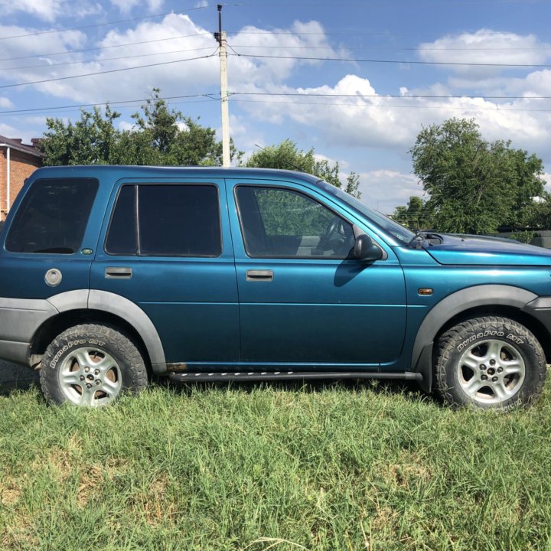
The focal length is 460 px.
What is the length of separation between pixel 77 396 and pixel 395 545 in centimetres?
265

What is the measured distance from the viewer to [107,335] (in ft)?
11.8

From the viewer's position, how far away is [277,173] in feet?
12.3

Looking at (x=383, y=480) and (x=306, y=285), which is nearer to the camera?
(x=383, y=480)

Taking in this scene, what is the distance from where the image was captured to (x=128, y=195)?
12.2ft

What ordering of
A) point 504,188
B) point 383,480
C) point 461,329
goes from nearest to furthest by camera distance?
point 383,480 → point 461,329 → point 504,188

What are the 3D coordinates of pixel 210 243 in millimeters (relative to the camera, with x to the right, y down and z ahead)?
(-508, -246, 3594)

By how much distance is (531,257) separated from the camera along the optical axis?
11.4 feet

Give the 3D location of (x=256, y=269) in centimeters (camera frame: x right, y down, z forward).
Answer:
(-14, -4, 348)

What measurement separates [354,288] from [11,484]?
2.50 metres

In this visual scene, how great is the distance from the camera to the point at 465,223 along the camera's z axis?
32719 millimetres

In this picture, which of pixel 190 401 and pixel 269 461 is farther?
pixel 190 401

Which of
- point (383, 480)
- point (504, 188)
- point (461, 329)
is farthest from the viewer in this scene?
point (504, 188)

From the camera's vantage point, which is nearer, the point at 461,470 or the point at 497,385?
the point at 461,470

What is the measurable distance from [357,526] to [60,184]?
3.28 meters

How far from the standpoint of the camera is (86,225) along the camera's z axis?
3.66 meters

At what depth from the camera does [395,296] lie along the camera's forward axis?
3408mm

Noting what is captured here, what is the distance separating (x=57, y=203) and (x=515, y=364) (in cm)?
376

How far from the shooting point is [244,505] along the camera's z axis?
2297mm

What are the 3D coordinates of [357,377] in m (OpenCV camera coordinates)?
(0.62, 0.77, 3.48)

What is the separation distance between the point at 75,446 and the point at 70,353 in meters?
0.85

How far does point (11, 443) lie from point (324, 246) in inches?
101

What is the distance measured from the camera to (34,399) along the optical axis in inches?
155
